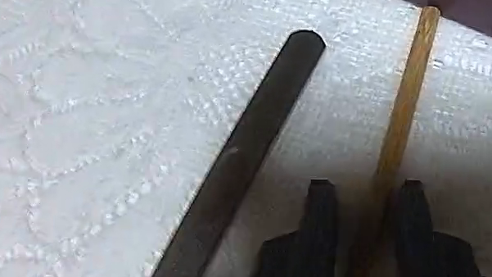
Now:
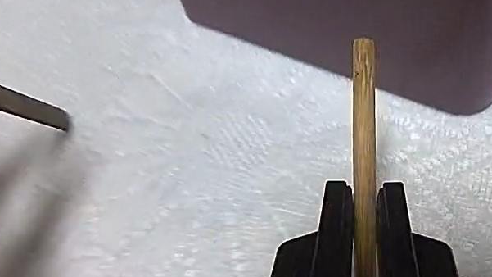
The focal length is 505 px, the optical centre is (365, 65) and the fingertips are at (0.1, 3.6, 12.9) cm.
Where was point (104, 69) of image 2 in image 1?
out of view
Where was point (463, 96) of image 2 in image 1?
out of view
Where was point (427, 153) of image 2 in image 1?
out of view
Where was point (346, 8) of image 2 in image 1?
out of view
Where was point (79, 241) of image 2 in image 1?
[21, 233]
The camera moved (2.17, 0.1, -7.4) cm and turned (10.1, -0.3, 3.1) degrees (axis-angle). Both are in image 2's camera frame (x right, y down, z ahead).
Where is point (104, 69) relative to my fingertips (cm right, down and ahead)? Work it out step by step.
Match in image 1: out of view, so can't triangulate
Depth by eye ≈ 25.0 cm
Right of the camera ≈ -14.3 cm
Down from the camera ≈ 0.2 cm
Offset = (right, down, depth) − fingertips = (-14.3, 0.2, 25.0) − (0.1, 3.6, 12.9) = (-14.4, -3.4, 12.1) cm
Between the fingers? no
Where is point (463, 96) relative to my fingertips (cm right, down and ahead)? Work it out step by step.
Match in image 1: out of view, so can't triangulate
Depth by eye ≈ 20.6 cm
Right of the camera = (x − centre x) × depth ÷ focal length = (463 − 365) × 20.6 ÷ 505 = 4.0 cm
Down from the camera = (y − centre y) × depth ÷ focal length = (96 − 65) × 20.6 ÷ 505 = 1.3 cm
Offset = (right, down, depth) − fingertips = (4.0, 1.3, 20.6) − (0.1, 3.6, 12.9) = (3.9, -2.3, 7.7) cm
Between the fingers? no
